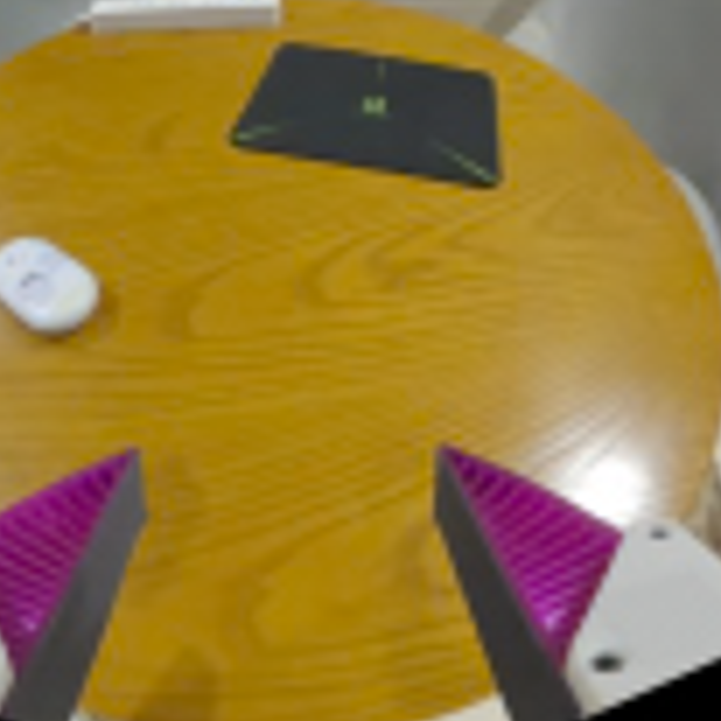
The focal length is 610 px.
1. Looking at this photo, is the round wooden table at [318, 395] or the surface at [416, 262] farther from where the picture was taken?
the surface at [416, 262]
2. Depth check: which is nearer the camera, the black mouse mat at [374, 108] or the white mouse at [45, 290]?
the white mouse
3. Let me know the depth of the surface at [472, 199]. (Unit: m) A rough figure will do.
0.51 metres
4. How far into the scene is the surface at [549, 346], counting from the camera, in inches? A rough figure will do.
17 inches
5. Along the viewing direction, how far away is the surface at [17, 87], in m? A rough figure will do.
0.54 metres
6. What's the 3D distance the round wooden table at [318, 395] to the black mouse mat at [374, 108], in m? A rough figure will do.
0.32 metres
